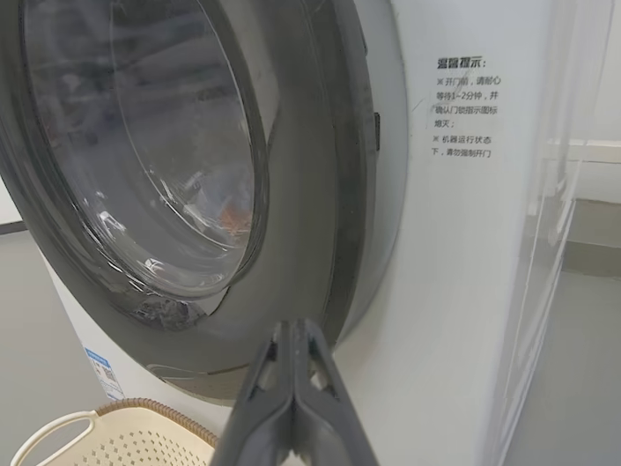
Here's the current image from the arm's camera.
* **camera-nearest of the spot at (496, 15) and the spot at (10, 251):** the spot at (496, 15)
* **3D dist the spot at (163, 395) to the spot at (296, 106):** 453 mm
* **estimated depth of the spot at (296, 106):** 193 mm
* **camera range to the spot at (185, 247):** 441 mm
